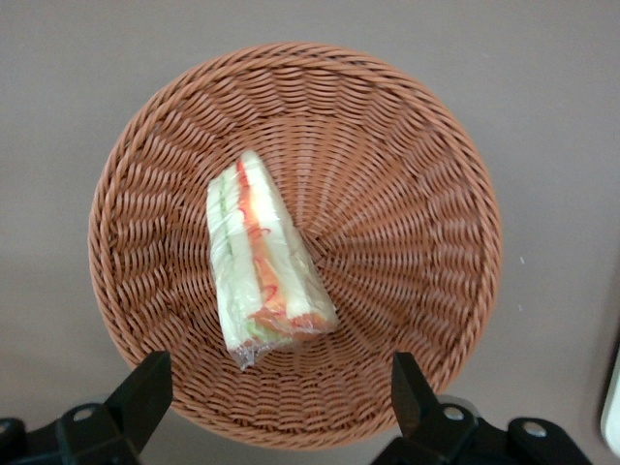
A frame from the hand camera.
Is the sandwich leftwards compared to the claw? -> Yes.
What is the remaining forward travel for the fingers to reach the basket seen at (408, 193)? Round it. -> 6 inches.
Is the sandwich still farther away than 4 inches along the line the tool tip is pointing? -> No.
how do i move the hand so it points straight at the basket, left/right and up/down
Round it. -> 3 inches to the right, then 3 inches up.
